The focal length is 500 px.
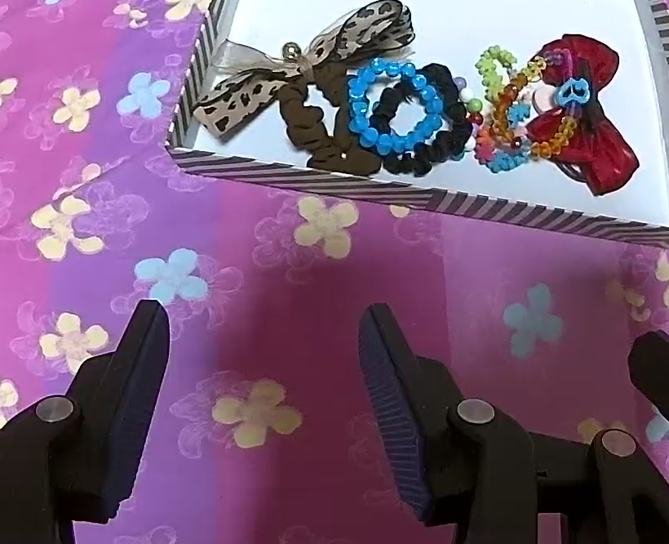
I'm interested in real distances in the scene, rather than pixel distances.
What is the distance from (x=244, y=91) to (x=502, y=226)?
0.553 ft

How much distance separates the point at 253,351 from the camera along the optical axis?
0.884 feet

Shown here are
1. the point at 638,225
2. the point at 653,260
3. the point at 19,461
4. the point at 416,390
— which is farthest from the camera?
the point at 653,260

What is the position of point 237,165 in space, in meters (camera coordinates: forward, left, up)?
(0.260, 0.051, 0.056)

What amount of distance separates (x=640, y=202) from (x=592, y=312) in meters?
0.082

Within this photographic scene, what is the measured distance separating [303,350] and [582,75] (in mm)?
238

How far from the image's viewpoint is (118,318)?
273mm

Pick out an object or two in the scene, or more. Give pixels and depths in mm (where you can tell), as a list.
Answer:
- red velvet bow (594, 128): 274 mm
- leopard-print bow (309, 64): 283 mm
- striped-rim white tray (431, 6): 315 mm
- blue bead bracelet (391, 104)
- black scrunchie (440, 152): 274 mm
- brown scrunchie (309, 132): 270 mm

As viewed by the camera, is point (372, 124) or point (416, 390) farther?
point (372, 124)

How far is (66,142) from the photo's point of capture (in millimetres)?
300

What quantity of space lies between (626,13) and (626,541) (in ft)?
1.327

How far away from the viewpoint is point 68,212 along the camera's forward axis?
0.275m

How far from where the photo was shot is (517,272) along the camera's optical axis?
27.8 cm

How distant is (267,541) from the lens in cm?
24.5

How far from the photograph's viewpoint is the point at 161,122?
0.989ft

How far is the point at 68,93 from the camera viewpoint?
30.9 centimetres

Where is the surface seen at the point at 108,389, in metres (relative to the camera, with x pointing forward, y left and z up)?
(0.083, 0.040, -0.022)

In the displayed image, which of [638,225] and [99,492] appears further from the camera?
[638,225]
